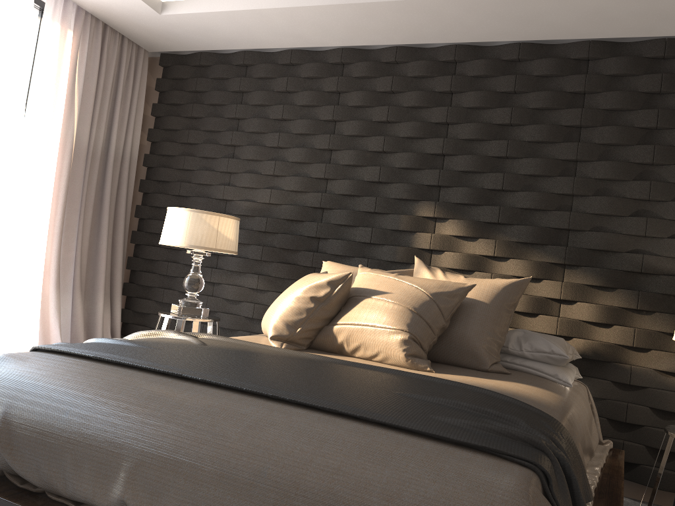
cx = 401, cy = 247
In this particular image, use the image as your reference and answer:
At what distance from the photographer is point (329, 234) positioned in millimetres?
3818

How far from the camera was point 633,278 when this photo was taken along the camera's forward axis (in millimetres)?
3143

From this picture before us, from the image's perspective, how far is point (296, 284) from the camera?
2.72m

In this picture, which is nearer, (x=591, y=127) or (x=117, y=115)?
(x=591, y=127)

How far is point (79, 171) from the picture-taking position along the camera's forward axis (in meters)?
3.95

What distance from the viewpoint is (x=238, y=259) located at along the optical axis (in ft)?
13.2

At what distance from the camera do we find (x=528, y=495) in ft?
4.18

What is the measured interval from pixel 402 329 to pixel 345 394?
75cm

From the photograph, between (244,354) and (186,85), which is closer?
(244,354)

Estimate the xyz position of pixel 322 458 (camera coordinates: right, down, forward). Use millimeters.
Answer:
(-188, 500, 1369)

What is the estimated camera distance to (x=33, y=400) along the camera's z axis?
167cm

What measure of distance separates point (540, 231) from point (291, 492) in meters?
2.35

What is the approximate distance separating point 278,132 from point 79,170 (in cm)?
137

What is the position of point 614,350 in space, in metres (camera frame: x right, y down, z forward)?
(1.15, 0.55, 3.12)

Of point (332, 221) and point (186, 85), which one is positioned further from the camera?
point (186, 85)

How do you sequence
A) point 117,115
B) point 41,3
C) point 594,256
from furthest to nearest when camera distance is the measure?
point 117,115 > point 41,3 > point 594,256

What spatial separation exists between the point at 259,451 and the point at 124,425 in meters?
0.41

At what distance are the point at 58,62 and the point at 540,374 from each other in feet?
11.6

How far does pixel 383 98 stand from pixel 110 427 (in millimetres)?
2768

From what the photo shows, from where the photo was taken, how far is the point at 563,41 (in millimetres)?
3468

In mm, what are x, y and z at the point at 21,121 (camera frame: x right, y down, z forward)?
(-2333, -773, 3563)

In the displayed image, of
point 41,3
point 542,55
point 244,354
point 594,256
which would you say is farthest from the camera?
point 41,3

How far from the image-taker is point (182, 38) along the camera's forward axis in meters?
4.16
